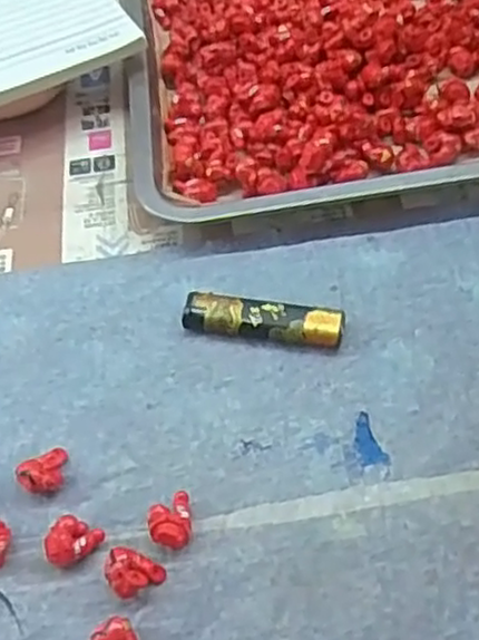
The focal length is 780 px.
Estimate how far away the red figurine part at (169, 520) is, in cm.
33.4
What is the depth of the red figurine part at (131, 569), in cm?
32.2
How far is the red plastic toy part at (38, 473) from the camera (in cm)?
34.9
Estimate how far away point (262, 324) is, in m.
0.382
